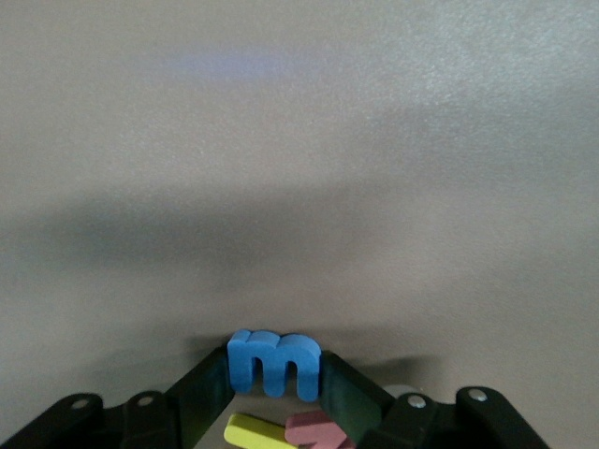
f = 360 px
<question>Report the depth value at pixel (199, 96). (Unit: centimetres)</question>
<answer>13.1 cm</answer>
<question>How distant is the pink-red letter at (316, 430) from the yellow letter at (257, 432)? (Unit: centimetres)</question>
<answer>2.5 cm</answer>
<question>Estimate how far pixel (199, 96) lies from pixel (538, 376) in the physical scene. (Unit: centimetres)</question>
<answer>16.8 cm</answer>
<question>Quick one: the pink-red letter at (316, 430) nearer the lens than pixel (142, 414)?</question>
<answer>No</answer>
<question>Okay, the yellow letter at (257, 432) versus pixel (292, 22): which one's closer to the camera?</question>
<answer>Pixel (292, 22)</answer>
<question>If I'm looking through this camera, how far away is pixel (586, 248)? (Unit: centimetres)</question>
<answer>12.9 cm</answer>
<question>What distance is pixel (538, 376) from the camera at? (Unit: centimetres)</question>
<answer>14.1 cm</answer>
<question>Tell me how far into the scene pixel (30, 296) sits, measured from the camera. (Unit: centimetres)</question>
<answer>15.5 cm</answer>
